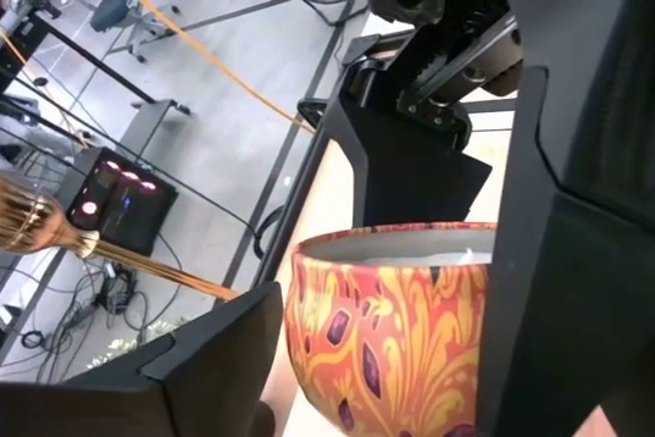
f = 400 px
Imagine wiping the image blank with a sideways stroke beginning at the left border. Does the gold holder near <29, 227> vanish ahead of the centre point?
yes
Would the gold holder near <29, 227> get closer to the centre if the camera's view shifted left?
yes
